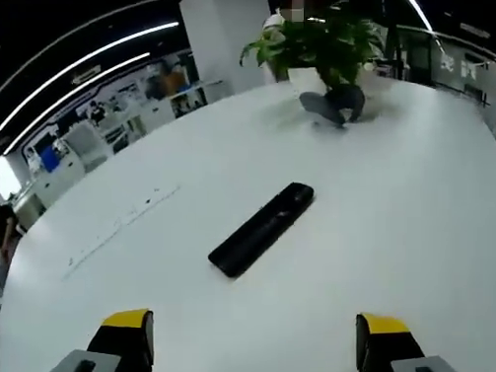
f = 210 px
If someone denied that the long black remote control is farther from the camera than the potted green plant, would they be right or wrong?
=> Right.
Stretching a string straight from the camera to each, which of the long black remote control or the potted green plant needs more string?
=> The potted green plant.
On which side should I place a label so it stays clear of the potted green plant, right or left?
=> Left.
